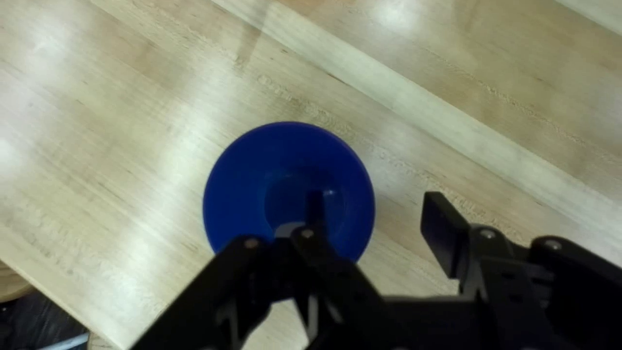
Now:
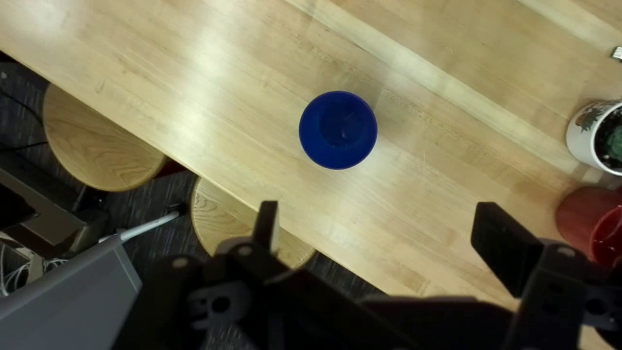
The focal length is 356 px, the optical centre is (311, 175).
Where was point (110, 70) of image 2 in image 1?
out of view
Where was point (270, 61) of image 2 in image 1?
[189, 95]
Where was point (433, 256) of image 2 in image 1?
out of view
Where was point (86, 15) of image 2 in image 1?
out of view
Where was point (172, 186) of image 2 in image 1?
hidden
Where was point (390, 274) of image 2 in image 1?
out of view
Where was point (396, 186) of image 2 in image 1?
hidden
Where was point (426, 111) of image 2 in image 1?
[453, 186]
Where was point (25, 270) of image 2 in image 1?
out of view
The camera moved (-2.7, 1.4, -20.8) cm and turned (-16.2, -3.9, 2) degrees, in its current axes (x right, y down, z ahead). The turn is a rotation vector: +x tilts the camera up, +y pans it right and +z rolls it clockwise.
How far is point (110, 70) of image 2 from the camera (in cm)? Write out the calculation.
Same point in image 1: out of view, so can't triangulate
Estimated depth ≈ 49.3 cm
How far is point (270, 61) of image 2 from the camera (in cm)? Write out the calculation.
Same point in image 1: (189, 95)
Lens distortion: small
With the camera's turn undone = (189, 95) rotated by (16.2, 3.9, -2) degrees = (199, -13)
Shift in y = -13 − 61 = -74 px
Pixels from centre = -13 − 175 = -188 px
Depth = (focal length × move down − pixels from centre × move ahead) ÷ shift = (356 × 1.4 − (-188) × (-20.8)) ÷ (-74) = (498.4 − 3910.4) ÷ (-74) = -3412 ÷ (-74) = 46.1 cm
